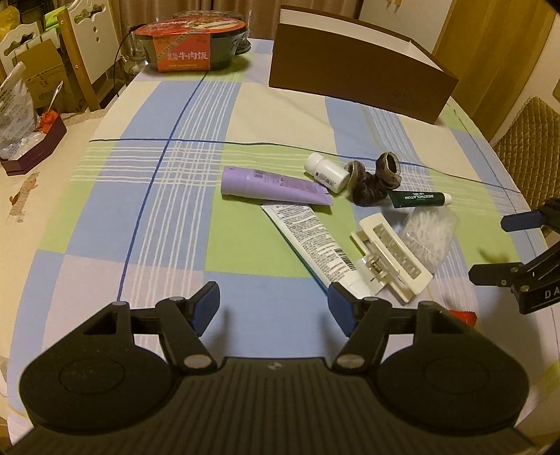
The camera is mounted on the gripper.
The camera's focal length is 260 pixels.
- In a horizontally flipped copy of this photo, which side of the purple tube @ <255, 183> would the green tube @ <401, 200> be on: right or left?
[A] right
[B] left
- [B]
- With zero at the image's left edge, would a horizontal ruler reading at the purple tube @ <255, 183> exceed one at the green tube @ <401, 200>?
[A] yes
[B] no
- [B]
